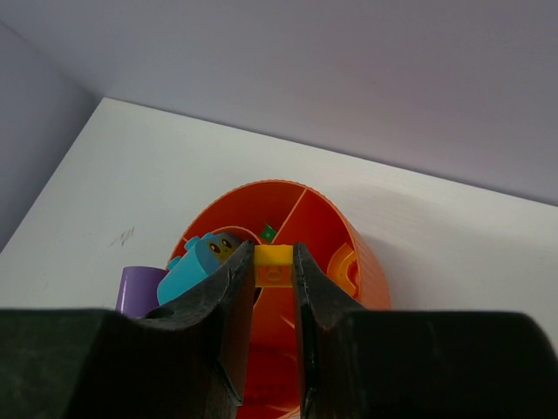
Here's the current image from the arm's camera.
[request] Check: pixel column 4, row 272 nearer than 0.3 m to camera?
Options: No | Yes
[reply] No
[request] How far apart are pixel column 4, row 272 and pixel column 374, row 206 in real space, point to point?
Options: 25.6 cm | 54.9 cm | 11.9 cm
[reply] 54.9 cm
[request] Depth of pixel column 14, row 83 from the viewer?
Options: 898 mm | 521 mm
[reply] 521 mm
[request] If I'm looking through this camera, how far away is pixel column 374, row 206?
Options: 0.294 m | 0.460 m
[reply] 0.294 m
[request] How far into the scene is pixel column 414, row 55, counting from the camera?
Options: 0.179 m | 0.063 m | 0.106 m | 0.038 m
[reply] 0.179 m
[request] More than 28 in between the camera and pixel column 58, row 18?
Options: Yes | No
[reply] No
